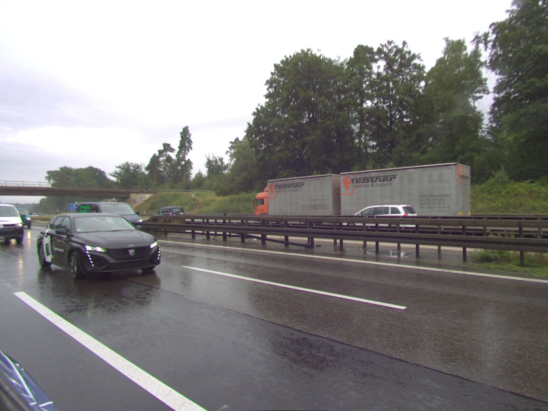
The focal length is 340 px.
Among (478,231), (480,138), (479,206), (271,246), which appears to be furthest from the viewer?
(480,138)

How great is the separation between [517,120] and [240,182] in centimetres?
4807

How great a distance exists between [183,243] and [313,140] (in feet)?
126

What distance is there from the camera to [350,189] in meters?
24.9

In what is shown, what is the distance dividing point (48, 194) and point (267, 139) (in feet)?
156

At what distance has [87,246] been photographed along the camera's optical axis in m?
7.75

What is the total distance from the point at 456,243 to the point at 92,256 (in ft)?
29.0

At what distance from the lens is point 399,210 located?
18.4 meters

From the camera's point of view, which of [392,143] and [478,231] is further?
[392,143]

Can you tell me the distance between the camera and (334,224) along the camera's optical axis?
45.3 feet

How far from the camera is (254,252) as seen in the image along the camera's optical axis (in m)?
11.9

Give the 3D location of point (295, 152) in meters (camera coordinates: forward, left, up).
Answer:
(55.08, -3.61, 8.34)

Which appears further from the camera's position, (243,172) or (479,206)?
(243,172)

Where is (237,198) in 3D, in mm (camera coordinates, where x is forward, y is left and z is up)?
(57729, 5997, 1179)

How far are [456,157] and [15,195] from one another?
78.7 metres

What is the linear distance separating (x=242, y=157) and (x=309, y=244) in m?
62.5

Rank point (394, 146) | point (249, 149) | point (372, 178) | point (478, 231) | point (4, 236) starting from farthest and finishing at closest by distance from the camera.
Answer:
point (249, 149), point (394, 146), point (372, 178), point (4, 236), point (478, 231)

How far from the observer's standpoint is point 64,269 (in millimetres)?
8459

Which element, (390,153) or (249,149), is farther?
(249,149)

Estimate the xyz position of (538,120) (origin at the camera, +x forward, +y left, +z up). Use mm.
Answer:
(32642, -26198, 8194)

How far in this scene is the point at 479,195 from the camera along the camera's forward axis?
18.9 meters

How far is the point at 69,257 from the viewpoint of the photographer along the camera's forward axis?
7.77m

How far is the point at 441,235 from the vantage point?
29.8 ft
